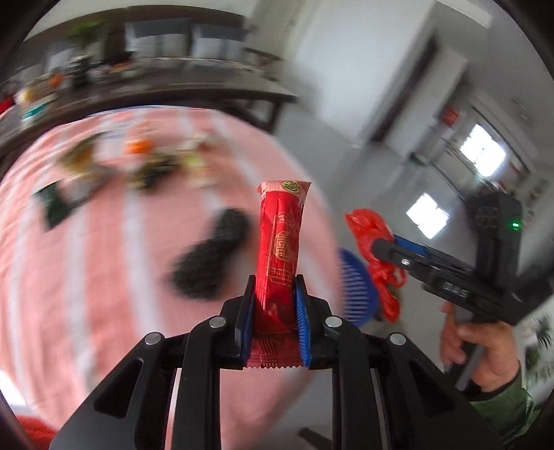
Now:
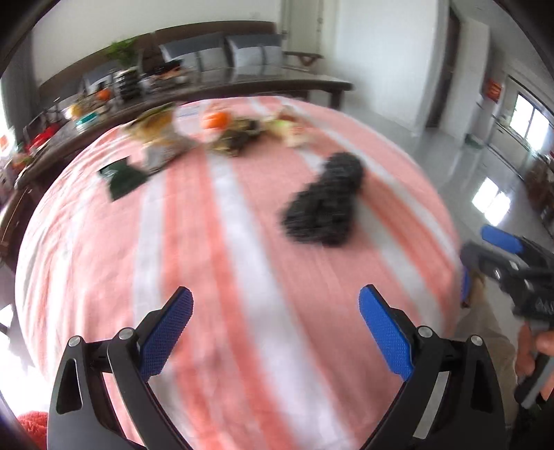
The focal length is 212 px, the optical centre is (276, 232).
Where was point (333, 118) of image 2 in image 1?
[255, 144]
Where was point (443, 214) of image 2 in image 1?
[332, 262]
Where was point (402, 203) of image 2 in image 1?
hidden
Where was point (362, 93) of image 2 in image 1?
[313, 100]
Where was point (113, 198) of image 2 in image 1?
[48, 227]
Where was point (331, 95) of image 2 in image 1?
[274, 105]
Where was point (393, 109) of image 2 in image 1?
[340, 120]
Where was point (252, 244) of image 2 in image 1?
[148, 290]
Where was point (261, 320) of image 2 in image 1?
hidden
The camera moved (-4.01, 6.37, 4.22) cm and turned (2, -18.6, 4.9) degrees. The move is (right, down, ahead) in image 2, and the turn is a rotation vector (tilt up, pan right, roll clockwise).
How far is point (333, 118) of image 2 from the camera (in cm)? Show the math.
Match in image 1: (255, 144)
Lens distortion: too large to triangulate
Estimated depth ≈ 38.8 cm
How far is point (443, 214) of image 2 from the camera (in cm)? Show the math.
Match in image 1: (332, 262)
Lens distortion: too large to triangulate
Estimated depth ≈ 20.2 cm
